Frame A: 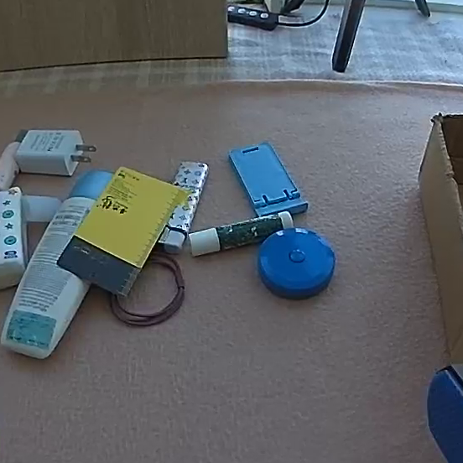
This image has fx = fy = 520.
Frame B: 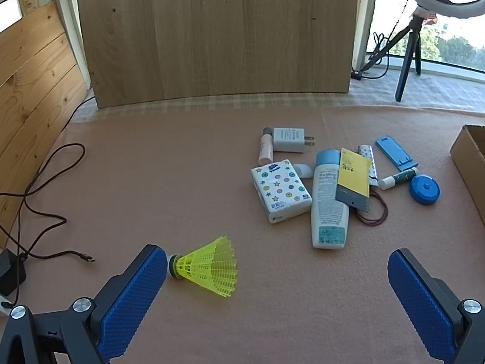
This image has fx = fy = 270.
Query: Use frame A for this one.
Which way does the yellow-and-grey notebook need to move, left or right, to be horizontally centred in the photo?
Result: Right.
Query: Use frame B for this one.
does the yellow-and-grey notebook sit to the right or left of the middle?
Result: Right.
